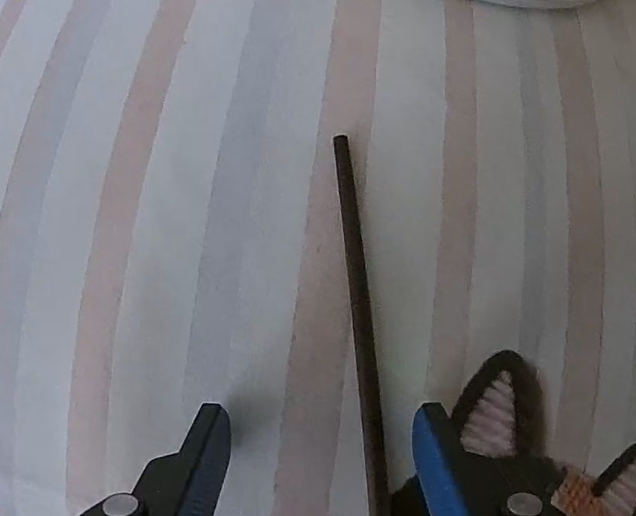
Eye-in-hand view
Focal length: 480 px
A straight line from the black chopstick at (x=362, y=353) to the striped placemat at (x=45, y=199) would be 10.7cm long.
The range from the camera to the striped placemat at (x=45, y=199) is 13.0cm.
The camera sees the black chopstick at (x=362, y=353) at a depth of 12.4cm.
